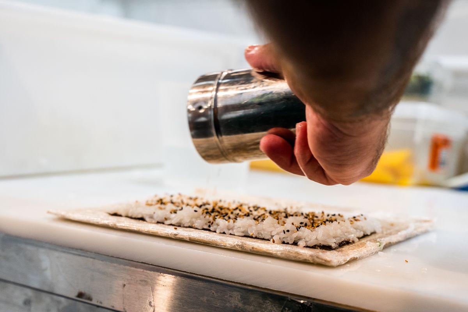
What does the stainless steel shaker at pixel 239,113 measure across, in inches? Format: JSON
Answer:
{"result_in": 2.8}
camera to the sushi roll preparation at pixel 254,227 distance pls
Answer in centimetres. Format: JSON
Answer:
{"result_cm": 45.1}
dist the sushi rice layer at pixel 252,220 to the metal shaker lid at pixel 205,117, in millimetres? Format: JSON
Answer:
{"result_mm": 95}
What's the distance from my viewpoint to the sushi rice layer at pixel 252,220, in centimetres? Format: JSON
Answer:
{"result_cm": 46.4}
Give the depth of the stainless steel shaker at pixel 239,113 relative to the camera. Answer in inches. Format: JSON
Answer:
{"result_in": 19.4}
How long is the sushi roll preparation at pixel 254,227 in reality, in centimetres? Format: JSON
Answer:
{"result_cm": 27.6}
